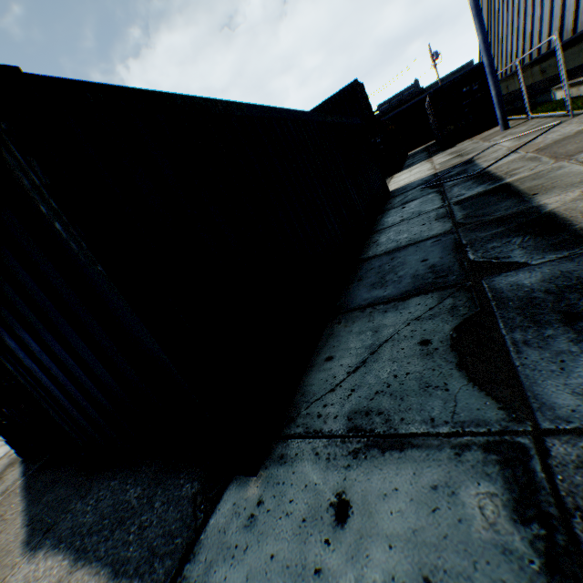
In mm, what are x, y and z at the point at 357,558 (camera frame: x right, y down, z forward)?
(336, 1360, 1482)

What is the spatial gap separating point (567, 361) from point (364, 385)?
1382mm

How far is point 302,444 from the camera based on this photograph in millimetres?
2316

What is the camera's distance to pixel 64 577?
225 centimetres

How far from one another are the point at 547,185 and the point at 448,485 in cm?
528

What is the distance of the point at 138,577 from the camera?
6.44 ft

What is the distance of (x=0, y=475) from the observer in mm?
4676

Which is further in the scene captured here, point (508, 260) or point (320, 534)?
point (508, 260)

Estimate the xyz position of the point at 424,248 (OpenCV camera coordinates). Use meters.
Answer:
(2.17, -0.71, 4.78)

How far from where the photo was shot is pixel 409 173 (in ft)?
47.0

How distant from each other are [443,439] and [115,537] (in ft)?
8.77

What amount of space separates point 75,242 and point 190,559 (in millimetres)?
2136

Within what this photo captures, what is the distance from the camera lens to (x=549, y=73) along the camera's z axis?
48.1 feet

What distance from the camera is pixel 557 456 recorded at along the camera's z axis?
1.47 meters

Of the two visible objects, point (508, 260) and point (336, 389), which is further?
point (508, 260)

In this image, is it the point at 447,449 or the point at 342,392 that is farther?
the point at 342,392

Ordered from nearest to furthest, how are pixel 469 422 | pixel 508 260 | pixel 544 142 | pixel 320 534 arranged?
pixel 320 534
pixel 469 422
pixel 508 260
pixel 544 142

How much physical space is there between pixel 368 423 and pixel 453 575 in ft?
3.18

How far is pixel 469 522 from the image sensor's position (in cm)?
140

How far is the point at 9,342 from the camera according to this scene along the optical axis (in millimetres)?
2824

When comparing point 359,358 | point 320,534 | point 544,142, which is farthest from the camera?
point 544,142

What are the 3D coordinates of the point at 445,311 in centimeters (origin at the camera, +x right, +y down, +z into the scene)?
(158, 20, 298)

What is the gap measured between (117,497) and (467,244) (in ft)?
16.8
